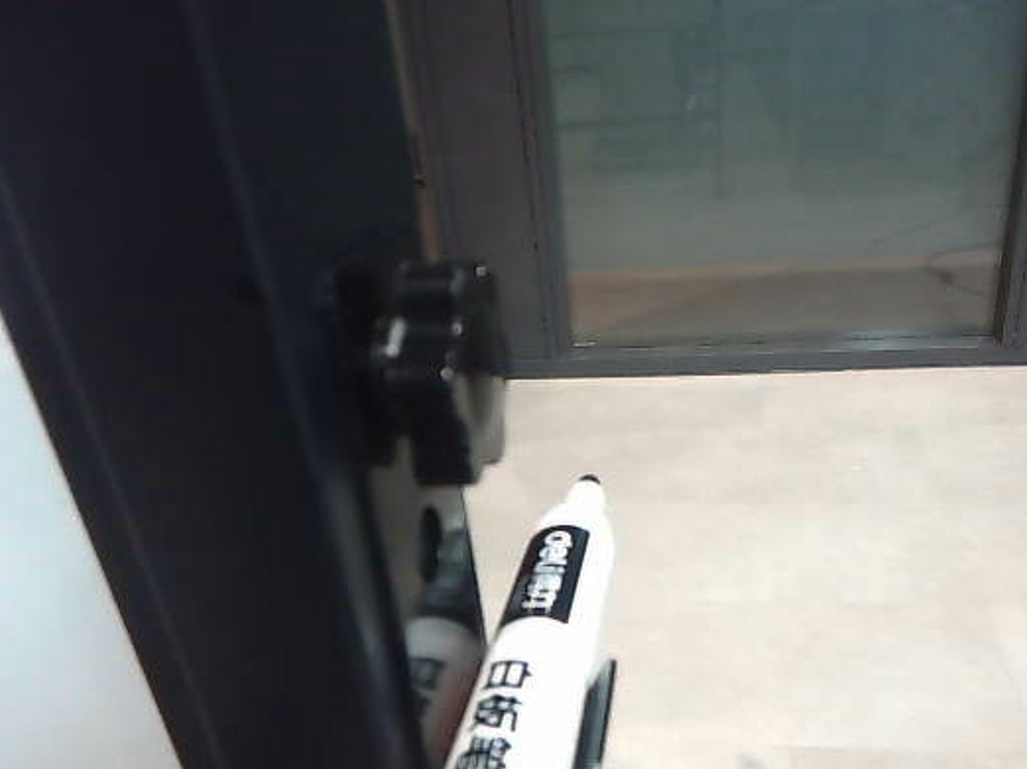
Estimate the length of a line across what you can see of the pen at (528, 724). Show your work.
Physical span ≈ 1.7 cm
Endpoints: (469, 703), (602, 751)
Span in the image = √((602 - 469)² + (751 - 703)²) = 141 px
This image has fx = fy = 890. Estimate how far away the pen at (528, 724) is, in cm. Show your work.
Depth = focal length × physical span / span in the image = 890 × 1.7 / 141 = 10.7 cm
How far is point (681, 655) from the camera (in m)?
1.32
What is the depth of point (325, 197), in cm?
7.6
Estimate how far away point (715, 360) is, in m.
2.08
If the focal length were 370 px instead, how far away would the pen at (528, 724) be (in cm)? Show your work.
Depth = focal length × physical span / span in the image = 370 × 1.7 / 141 = 4.5 cm
